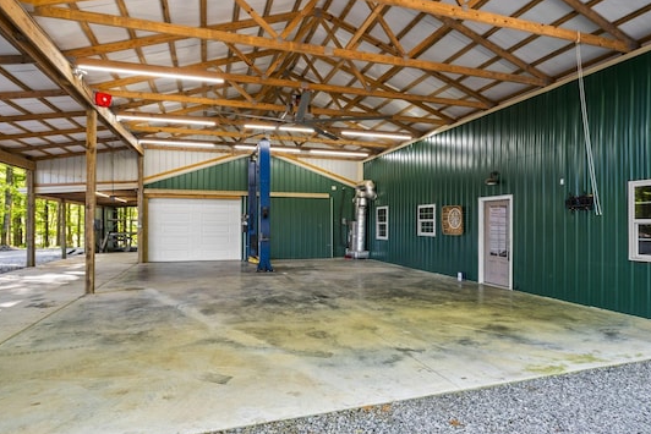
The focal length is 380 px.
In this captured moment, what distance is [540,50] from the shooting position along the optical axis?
6309 mm

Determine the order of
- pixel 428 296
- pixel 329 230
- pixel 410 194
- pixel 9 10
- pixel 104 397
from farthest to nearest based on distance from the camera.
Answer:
pixel 329 230 → pixel 410 194 → pixel 428 296 → pixel 9 10 → pixel 104 397

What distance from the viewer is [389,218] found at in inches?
485

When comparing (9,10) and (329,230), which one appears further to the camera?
(329,230)

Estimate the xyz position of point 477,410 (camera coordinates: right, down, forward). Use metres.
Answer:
(1.05, 1.33, 2.60)

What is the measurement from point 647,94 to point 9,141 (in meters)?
13.2

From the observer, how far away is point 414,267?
427 inches

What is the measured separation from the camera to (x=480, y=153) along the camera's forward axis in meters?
8.37

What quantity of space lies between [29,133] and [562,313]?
11.8 m

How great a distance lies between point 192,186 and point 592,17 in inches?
454

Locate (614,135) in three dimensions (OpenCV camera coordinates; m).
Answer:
(4.27, -1.21, 5.61)

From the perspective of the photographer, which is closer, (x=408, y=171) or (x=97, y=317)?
(x=97, y=317)

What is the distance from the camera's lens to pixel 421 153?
34.9 feet

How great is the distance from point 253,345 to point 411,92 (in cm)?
745

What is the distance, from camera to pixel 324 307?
5.80 m

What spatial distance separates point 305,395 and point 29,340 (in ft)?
10.9

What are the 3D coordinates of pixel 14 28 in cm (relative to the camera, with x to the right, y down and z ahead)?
(-366, -222, 445)

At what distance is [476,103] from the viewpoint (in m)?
8.02

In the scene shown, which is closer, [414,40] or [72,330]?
[72,330]

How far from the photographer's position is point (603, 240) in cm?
574

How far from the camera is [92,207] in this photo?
687cm

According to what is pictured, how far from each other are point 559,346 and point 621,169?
10.4 feet

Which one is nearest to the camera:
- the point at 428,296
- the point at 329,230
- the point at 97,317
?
the point at 97,317
